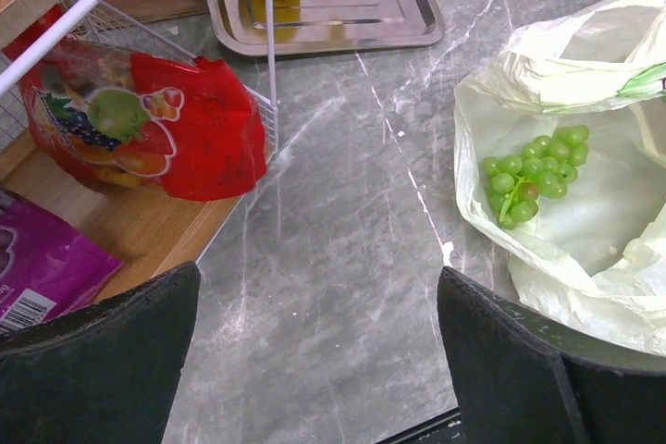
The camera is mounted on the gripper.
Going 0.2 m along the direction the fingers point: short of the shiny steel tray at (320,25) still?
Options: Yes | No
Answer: Yes
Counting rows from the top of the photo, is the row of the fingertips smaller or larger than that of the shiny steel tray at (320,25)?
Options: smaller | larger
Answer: larger
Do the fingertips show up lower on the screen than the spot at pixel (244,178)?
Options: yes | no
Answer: yes
